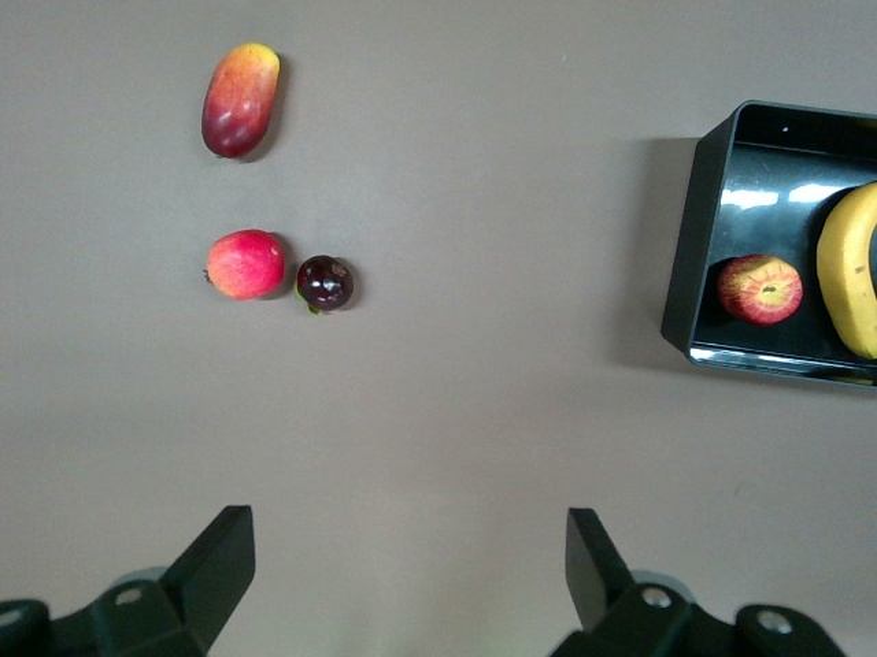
The distance from the apple at pixel (759, 290) to the banana at pixel (850, 270) is 10.7 cm.
The width of the red-pink fruit at pixel (245, 264) is 7.7 cm.
The z-distance from the camera to the apple is 52.2 cm.
The vector from the red-pink fruit at pixel (245, 264) to the mango at pixel (240, 99) has a length of 16.8 cm.
